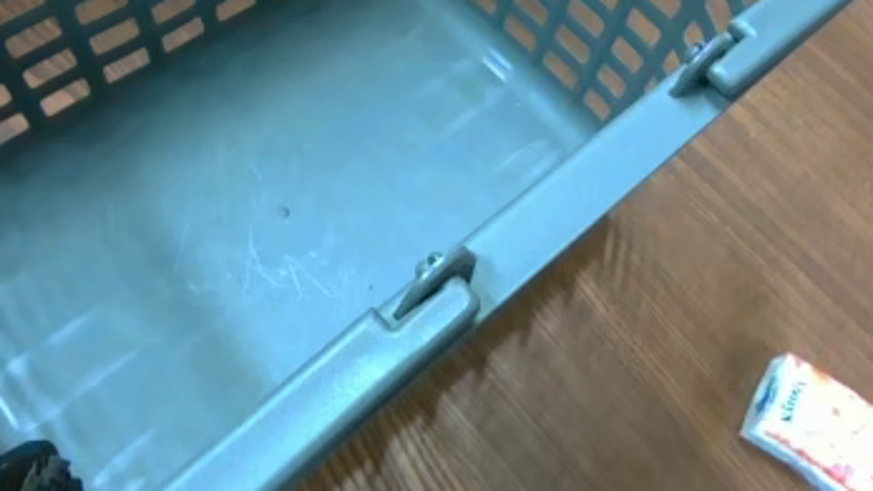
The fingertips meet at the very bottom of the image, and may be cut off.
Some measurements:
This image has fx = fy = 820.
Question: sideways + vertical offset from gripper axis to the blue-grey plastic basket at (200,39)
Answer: 0.166 meters to the left and 0.054 meters down

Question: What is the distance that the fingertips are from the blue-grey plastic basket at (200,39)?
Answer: around 0.431 meters

